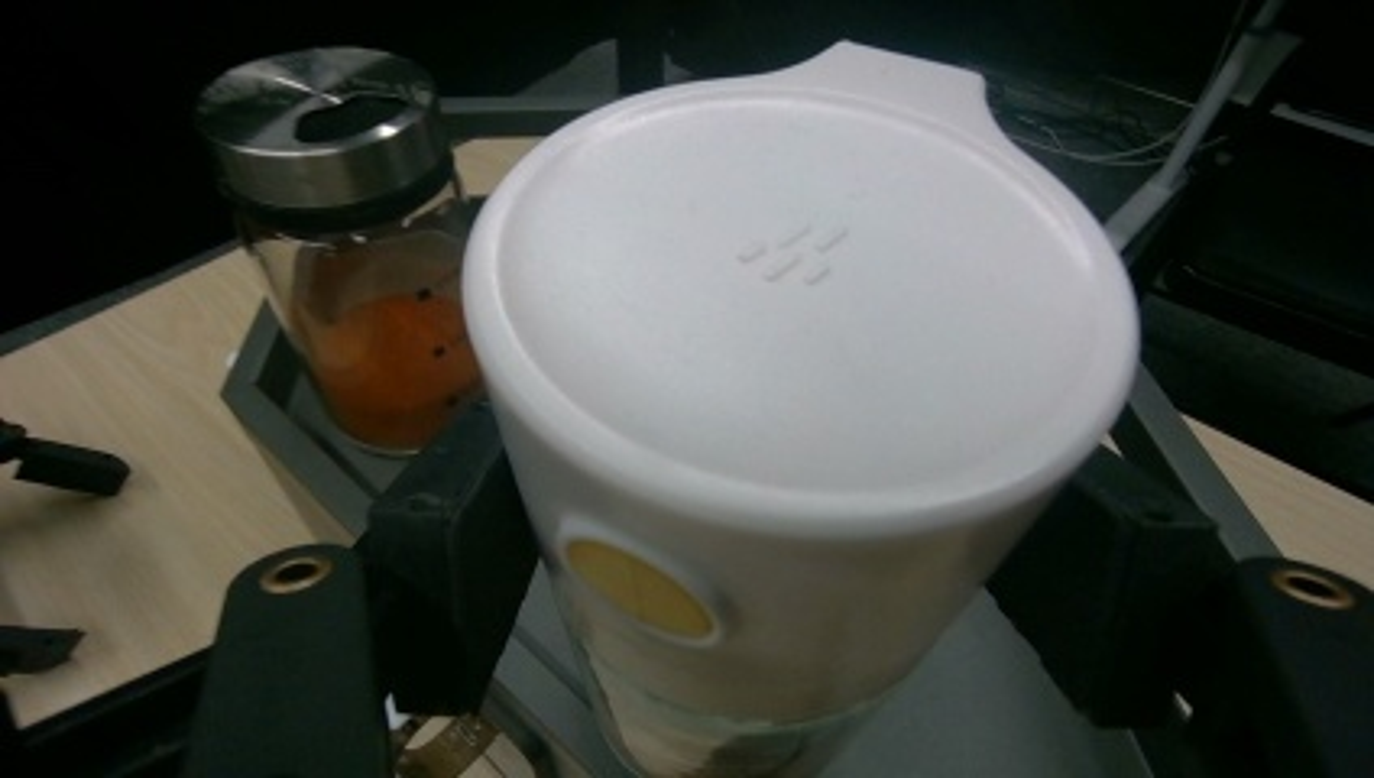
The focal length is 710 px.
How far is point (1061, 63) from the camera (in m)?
2.296
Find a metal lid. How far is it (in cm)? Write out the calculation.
Position in the image: (315, 121)
Opposite edges: (216, 155), (436, 100)
Apparent size = sqrt((436 - 216)^2 + (155 - 100)^2) = 227 px
True size: about 4.8 cm
Depth = focal length * true size / apparent size = 710 * 4.8 / 227 = 15.0 cm
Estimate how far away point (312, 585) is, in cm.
6.3
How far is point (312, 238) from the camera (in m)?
0.162
